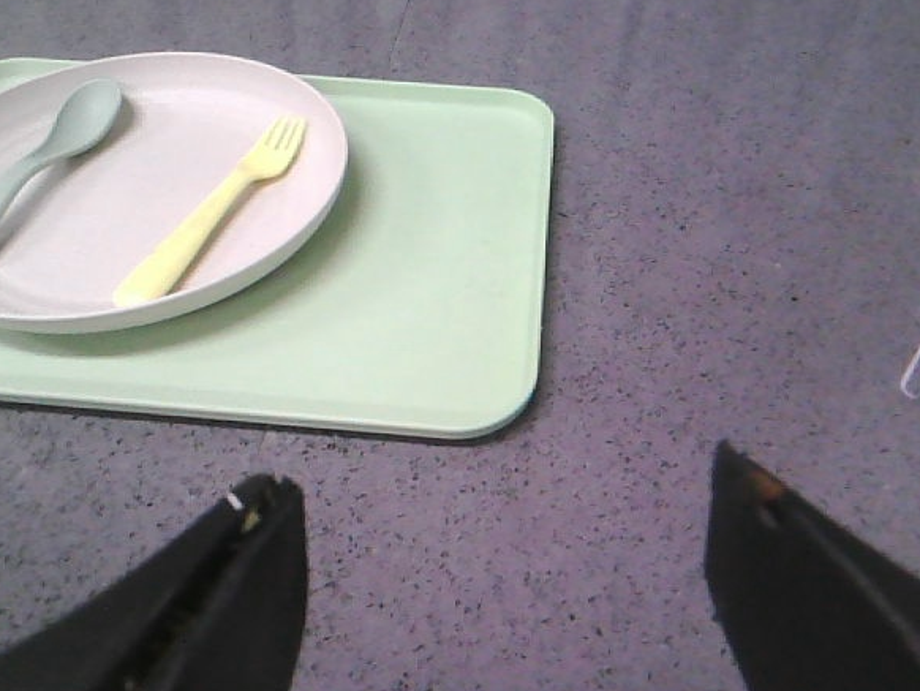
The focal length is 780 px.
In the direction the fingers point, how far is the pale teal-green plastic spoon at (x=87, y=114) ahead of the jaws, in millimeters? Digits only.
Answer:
372
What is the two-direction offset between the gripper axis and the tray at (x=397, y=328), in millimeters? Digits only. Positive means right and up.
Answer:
[-45, -63]
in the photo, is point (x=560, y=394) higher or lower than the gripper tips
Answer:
higher
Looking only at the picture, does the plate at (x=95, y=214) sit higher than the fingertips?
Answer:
yes
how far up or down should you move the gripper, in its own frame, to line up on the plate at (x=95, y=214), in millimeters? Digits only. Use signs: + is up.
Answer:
-27
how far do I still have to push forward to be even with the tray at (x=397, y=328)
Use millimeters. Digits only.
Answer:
237
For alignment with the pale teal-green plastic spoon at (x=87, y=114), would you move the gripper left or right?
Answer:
left
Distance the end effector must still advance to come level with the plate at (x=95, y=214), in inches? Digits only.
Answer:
12
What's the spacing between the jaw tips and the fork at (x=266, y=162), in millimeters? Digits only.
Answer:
369
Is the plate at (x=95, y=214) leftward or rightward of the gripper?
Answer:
left
